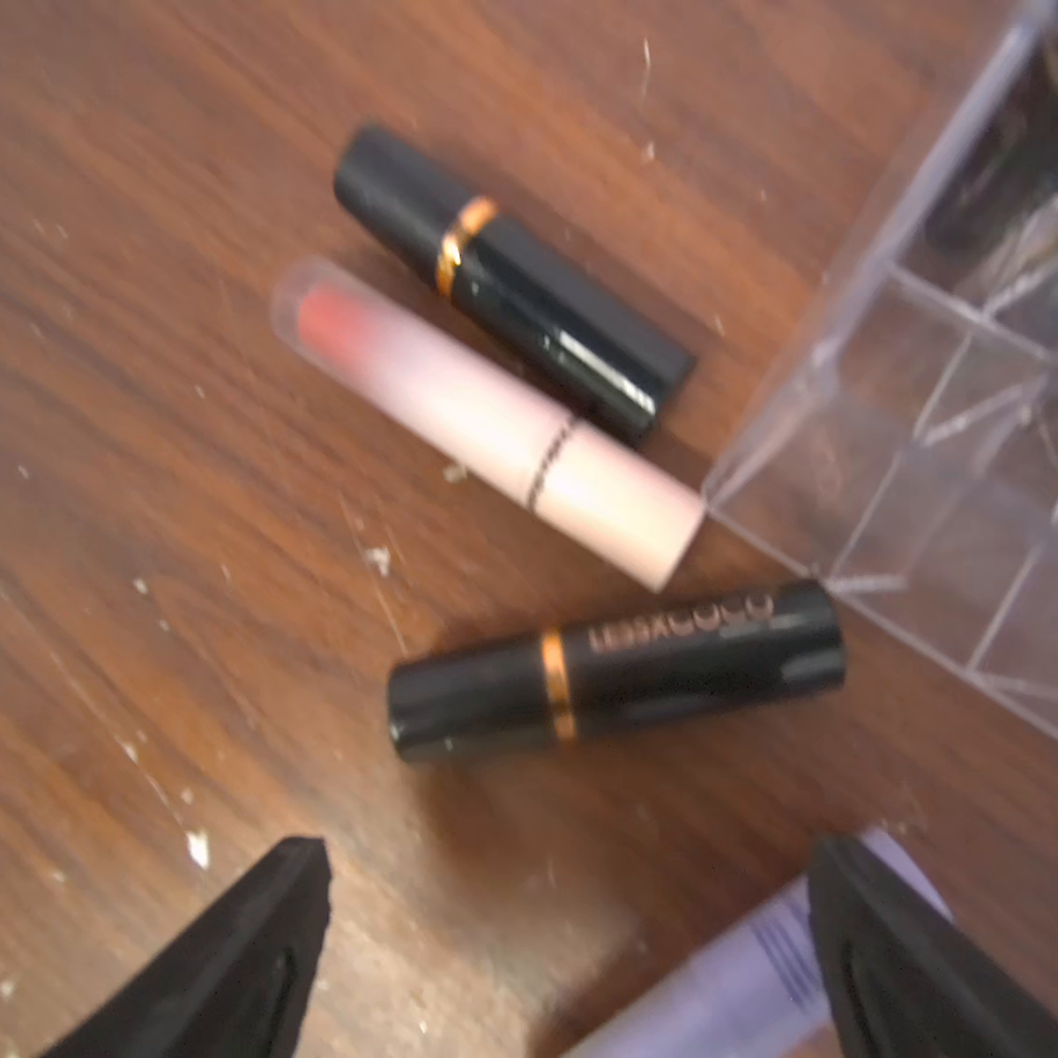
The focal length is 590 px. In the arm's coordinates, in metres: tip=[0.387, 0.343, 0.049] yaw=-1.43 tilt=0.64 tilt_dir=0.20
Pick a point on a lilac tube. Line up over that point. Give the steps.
Lilac tube: at (713, 989)
Where the gripper would land: (550, 825)
Offset right in the picture ≈ 0.029 m
Offset up in the picture ≈ -0.022 m
Picture right, in the arm's axes = (cos(yaw), sin(yaw)) = (cos(-1.43), sin(-1.43)) = (0.140, -0.990)
Picture up, in the arm's axes = (-sin(yaw), cos(yaw)) = (0.990, 0.140)
Move = offset right × picture right + offset up × picture up = 0.029 × (0.140, -0.990) + (-0.022) × (0.990, 0.140) = (-0.018, -0.032) m
Target = tip + move = (0.387, 0.343) + (-0.018, -0.032) = (0.369, 0.311) m
Length of the move = √((-0.018)² + (-0.032)²) = 0.037 m
Already lined up (within 0.02 m)? 0.037 ≥ 0.02, so no
